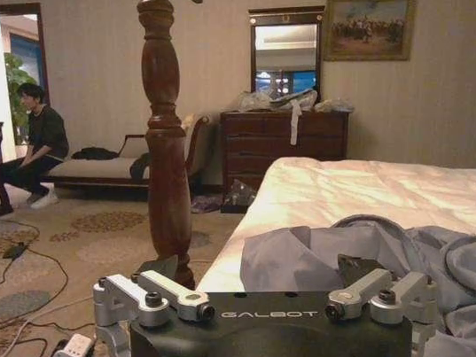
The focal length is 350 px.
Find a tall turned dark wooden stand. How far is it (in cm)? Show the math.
Position in the image: (167, 141)
Opposite edges: (148, 127), (181, 125)
Size in pixels = sqrt((181 - 148)^2 + (127 - 125)^2) = 33 px
Physical size: about 7.1 cm
Distance = focal length * physical size / size in pixels = 350 * 7.1 / 33 = 75.3 cm
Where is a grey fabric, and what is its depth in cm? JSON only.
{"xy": [460, 266], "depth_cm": 40.9}
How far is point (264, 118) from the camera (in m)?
3.274
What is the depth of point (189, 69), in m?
3.799
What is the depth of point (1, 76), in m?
4.489
